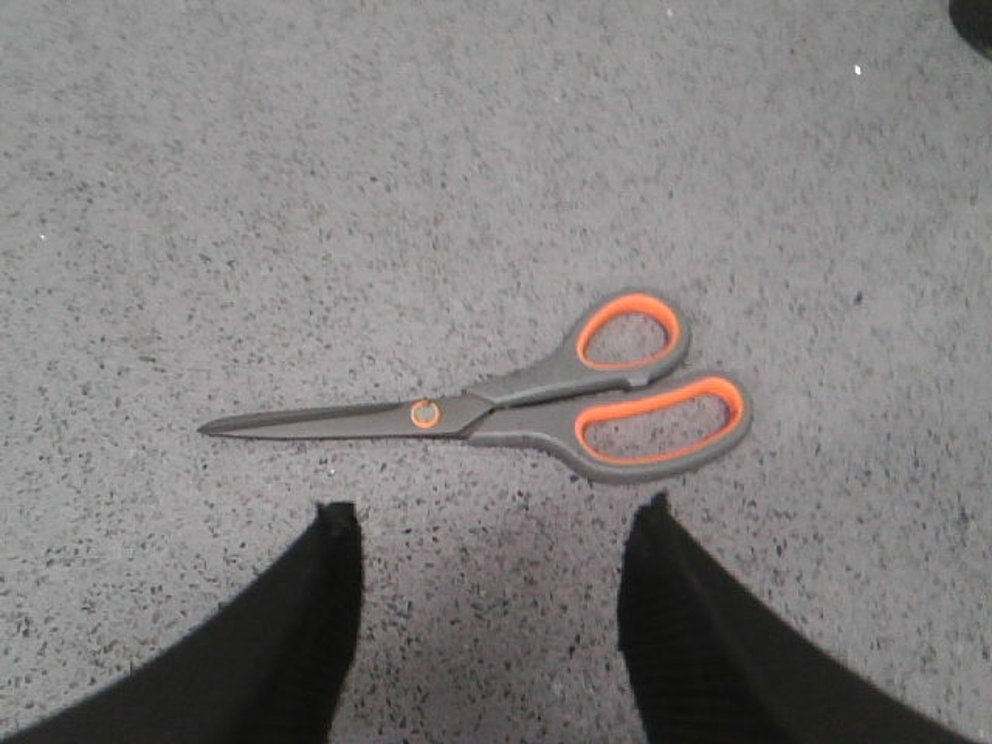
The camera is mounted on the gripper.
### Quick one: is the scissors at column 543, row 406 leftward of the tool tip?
No

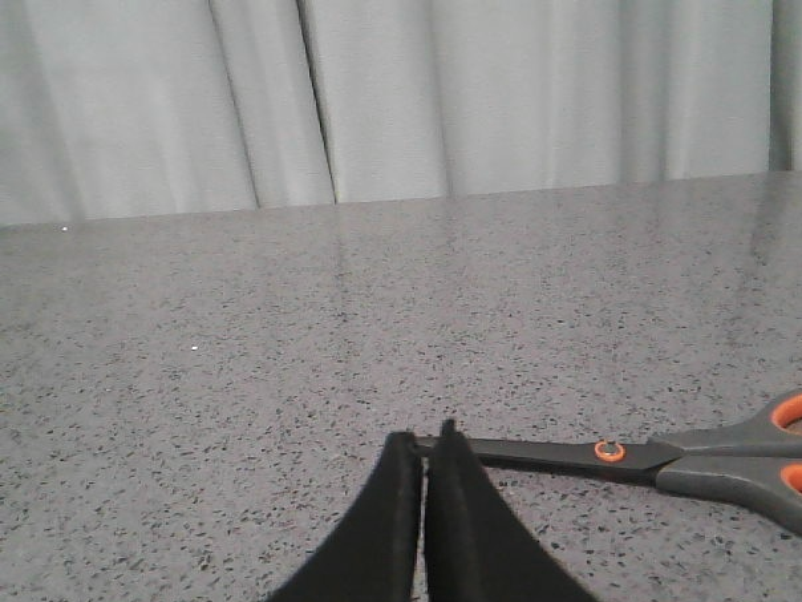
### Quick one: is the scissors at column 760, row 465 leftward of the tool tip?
No

